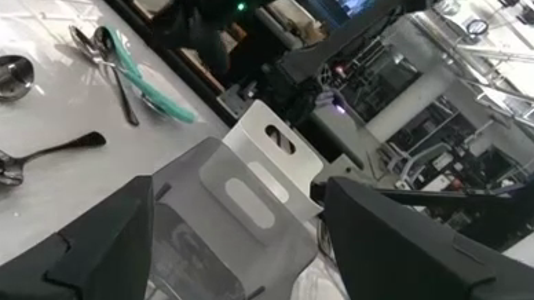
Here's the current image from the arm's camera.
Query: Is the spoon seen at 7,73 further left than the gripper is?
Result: yes
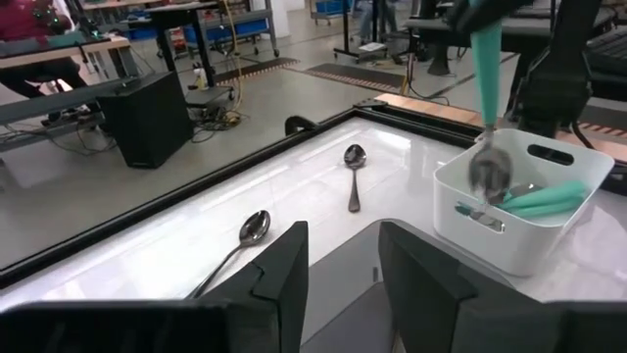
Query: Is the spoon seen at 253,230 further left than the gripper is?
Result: yes
